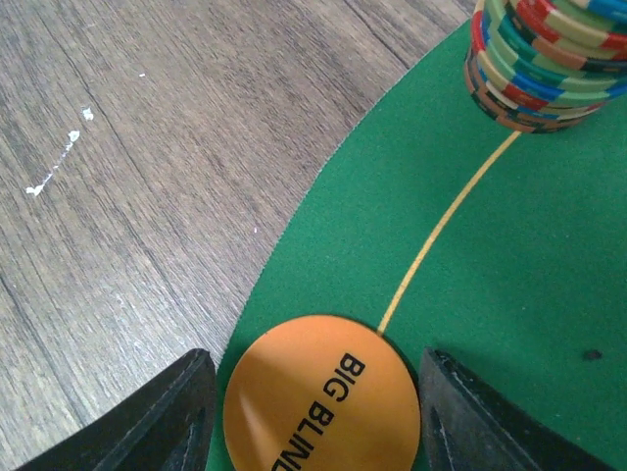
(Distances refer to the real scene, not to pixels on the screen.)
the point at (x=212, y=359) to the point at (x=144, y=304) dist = 1.0 in.
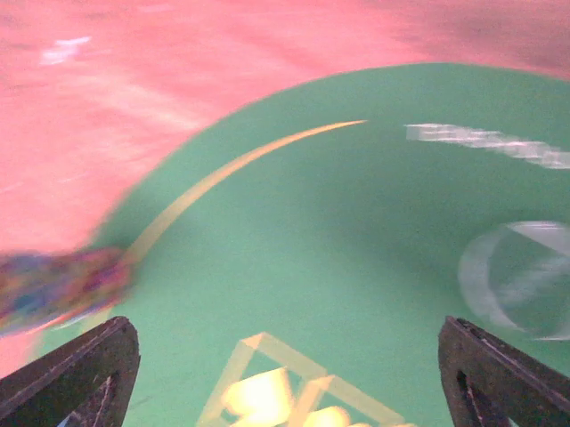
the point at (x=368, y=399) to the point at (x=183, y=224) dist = 5.9 in.
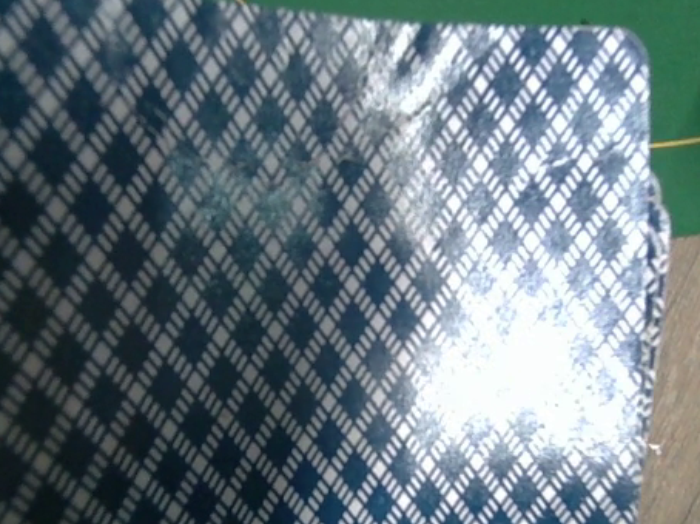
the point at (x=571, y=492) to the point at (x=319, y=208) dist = 1.2 in.
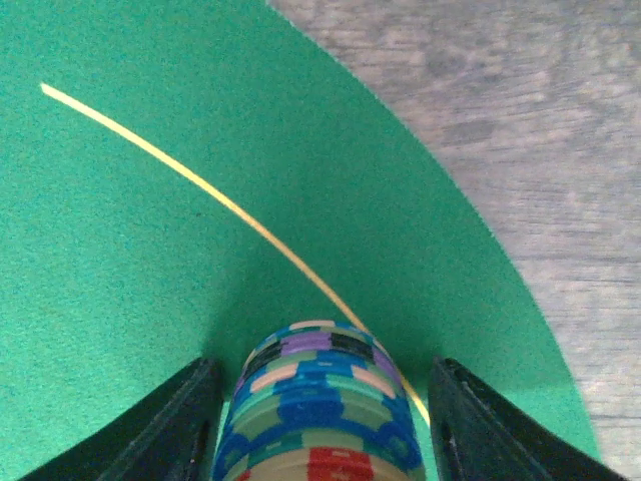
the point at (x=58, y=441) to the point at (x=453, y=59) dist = 5.2 in.
